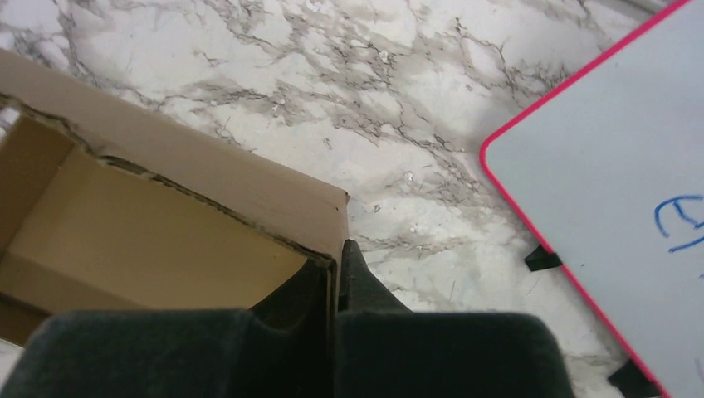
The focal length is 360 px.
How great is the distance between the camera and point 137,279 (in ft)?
1.100

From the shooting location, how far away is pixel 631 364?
35.7 centimetres

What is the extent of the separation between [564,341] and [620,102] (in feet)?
0.782

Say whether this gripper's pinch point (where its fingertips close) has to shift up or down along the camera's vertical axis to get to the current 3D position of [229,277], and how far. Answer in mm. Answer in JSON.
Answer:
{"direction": "down", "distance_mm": 53}

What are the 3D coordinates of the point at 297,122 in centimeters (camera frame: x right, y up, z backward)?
(-5.5, 7.7, -35.2)

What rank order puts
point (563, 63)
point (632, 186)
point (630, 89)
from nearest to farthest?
point (630, 89), point (632, 186), point (563, 63)

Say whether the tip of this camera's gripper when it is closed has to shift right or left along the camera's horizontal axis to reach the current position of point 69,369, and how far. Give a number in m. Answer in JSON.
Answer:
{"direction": "left", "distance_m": 0.019}

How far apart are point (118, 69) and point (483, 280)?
1.356 feet

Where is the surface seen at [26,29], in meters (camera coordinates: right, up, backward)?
(-0.313, 0.165, -0.342)

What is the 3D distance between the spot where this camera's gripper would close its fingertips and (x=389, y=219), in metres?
0.210

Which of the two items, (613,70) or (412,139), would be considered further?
(412,139)

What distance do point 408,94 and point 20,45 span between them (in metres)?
0.376

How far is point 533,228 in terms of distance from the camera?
0.335 m

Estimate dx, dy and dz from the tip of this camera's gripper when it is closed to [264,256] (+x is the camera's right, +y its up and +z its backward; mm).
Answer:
(-80, -34, -193)

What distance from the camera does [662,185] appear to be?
262 millimetres

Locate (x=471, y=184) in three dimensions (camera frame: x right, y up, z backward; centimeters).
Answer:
(11.7, 1.7, -35.8)

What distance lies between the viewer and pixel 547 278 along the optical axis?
1.184 ft

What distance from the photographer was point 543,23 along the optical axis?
0.363m

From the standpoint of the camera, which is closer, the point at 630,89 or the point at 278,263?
the point at 630,89

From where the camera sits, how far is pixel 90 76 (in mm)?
344

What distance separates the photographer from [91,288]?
332mm

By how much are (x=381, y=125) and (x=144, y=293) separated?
10.86 inches

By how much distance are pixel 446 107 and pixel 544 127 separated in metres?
0.097

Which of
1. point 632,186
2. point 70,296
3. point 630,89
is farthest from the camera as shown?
point 70,296

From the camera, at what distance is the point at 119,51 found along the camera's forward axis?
345mm

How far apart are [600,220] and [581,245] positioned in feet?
0.096
